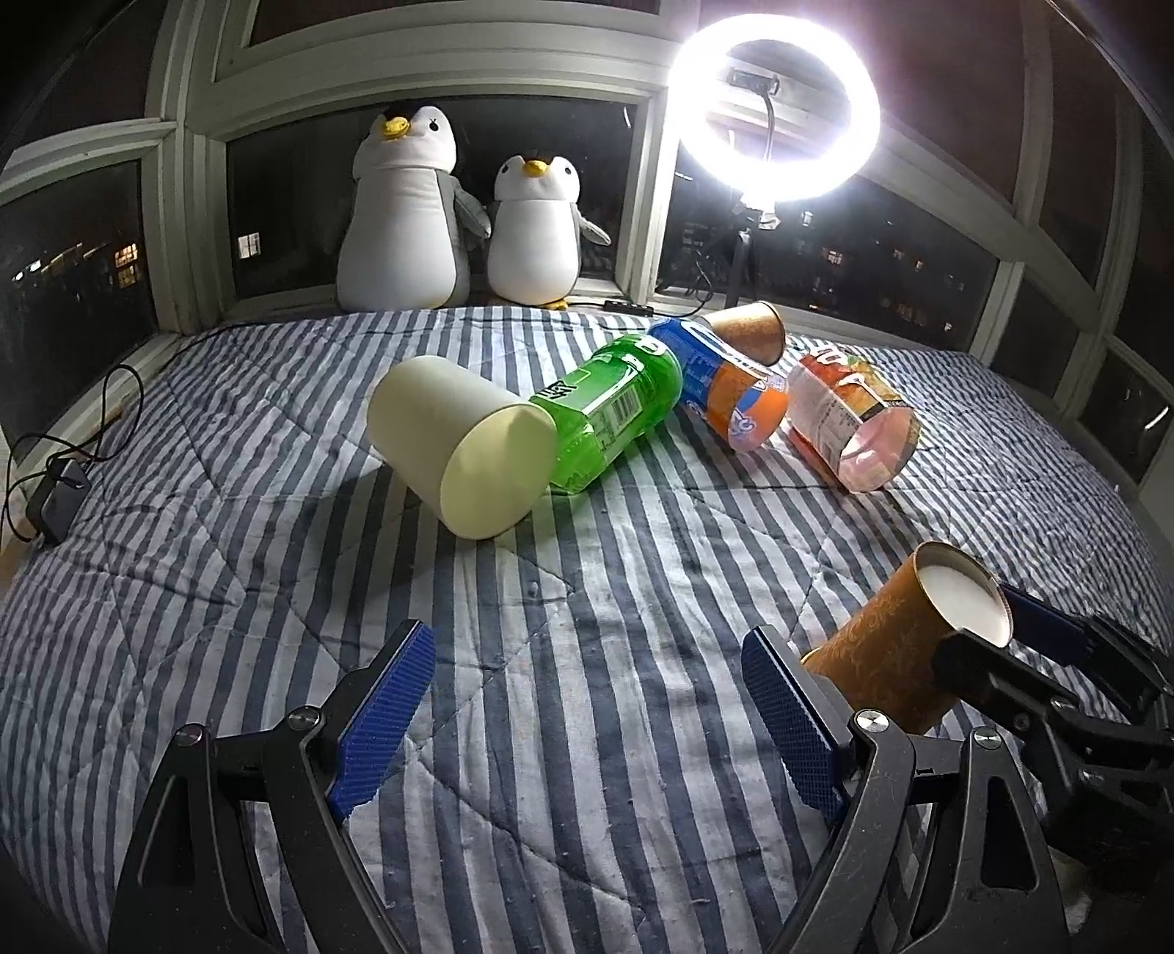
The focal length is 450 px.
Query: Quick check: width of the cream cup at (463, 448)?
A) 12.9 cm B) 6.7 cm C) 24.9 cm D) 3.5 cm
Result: B
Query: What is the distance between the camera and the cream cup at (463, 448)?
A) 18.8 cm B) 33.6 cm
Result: A
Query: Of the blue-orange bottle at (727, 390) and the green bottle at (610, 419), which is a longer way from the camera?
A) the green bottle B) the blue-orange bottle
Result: B
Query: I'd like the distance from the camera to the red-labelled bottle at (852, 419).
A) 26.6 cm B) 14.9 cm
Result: A
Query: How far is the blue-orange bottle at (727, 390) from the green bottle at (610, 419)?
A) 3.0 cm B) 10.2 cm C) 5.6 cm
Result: B
